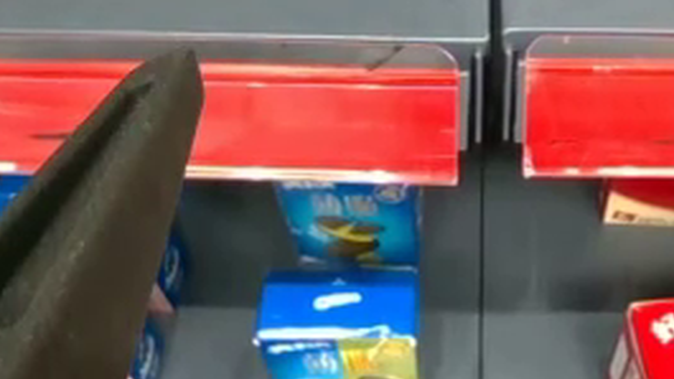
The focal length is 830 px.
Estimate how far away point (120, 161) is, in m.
0.096
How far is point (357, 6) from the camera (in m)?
0.270
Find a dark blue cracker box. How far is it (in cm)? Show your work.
Location: (354, 220)
Endpoints: (288, 223), (418, 223)
Size in pixels = 418 − 288 = 130 px
True size ≈ 9.7 cm
Distance = focal length × true size / size in pixels = 830 × 9.7 / 130 = 61.9 cm
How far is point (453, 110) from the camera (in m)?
0.261
